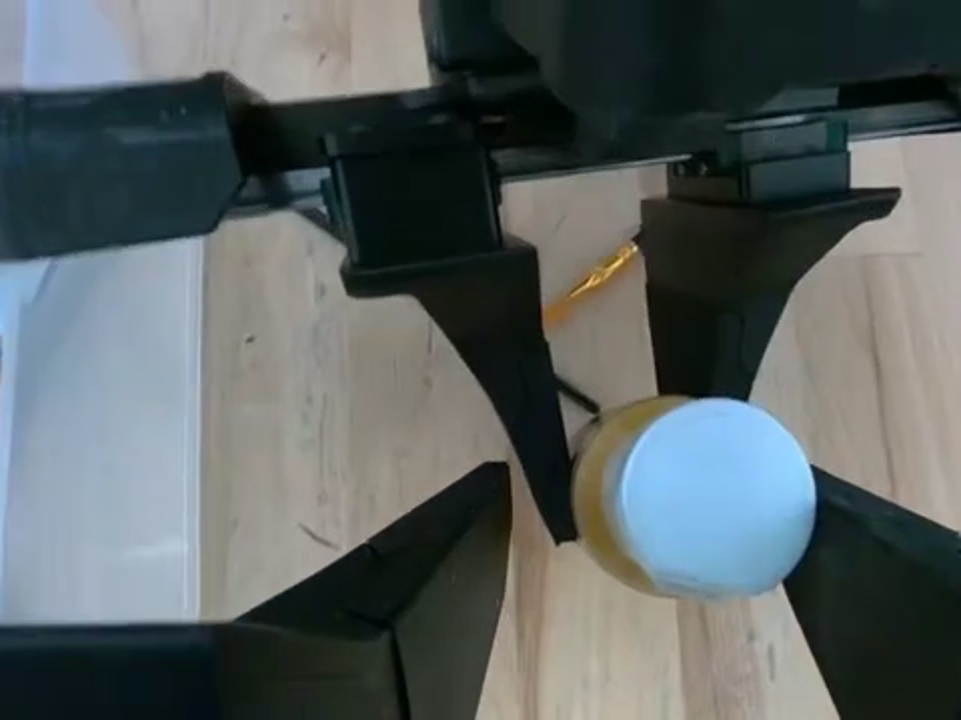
Is the pale cap positioned less than 0.053 m from the arm's fingertips? Answer: yes
